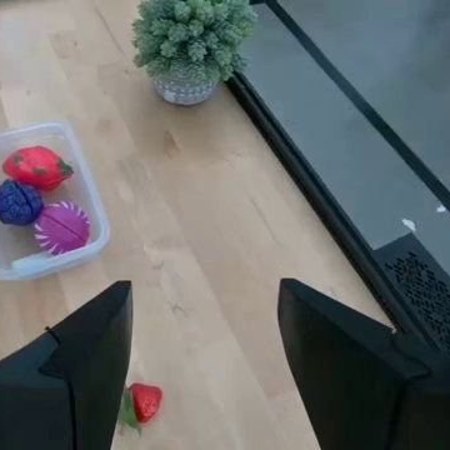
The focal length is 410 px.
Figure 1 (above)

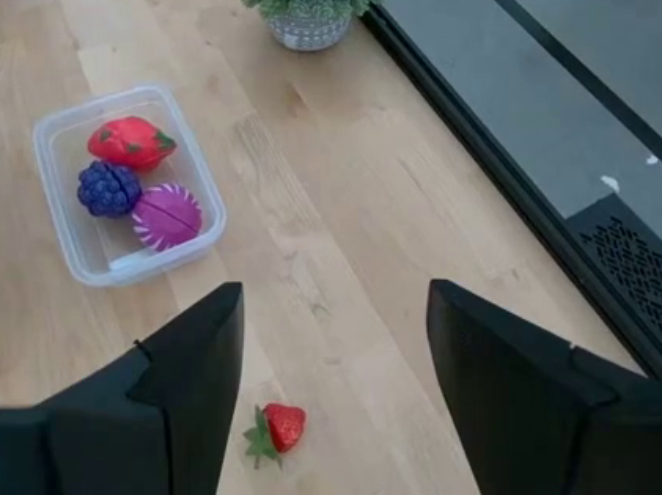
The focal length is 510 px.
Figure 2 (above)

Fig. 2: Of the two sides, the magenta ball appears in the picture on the left.
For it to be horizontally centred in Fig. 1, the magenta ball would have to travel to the right.
